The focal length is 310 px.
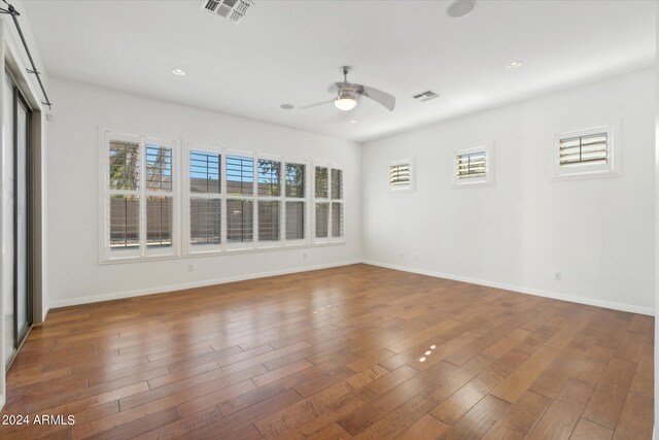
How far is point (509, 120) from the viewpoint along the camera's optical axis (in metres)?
4.99

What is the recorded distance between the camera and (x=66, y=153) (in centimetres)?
411

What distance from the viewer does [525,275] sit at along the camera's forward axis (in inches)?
190

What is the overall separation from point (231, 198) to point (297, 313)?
2.73 metres

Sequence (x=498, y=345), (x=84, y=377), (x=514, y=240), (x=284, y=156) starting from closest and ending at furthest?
1. (x=84, y=377)
2. (x=498, y=345)
3. (x=514, y=240)
4. (x=284, y=156)

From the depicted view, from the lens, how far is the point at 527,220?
189 inches

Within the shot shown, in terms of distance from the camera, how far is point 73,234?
416 cm

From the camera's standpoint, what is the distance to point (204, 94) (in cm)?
456

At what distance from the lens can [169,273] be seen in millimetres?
4898

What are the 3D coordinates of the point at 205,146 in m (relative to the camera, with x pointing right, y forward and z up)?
(-2.13, 5.27, 1.26)

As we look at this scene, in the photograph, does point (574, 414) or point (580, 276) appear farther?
point (580, 276)

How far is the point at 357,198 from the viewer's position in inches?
301

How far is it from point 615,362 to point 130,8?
5.12m

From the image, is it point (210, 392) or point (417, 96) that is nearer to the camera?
point (210, 392)

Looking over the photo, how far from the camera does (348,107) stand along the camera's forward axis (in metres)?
3.62

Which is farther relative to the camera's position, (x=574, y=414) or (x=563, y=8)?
(x=563, y=8)

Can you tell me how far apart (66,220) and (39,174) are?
1.03 m

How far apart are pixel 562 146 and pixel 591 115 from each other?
0.48 meters

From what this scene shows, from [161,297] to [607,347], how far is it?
535 centimetres

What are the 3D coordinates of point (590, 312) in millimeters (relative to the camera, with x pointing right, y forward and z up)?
(3266, 3838, -1160)

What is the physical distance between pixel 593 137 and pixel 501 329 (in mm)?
3012

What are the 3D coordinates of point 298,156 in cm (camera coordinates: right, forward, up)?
(-67, 650, 135)

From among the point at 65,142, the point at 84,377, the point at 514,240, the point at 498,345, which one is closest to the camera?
the point at 84,377
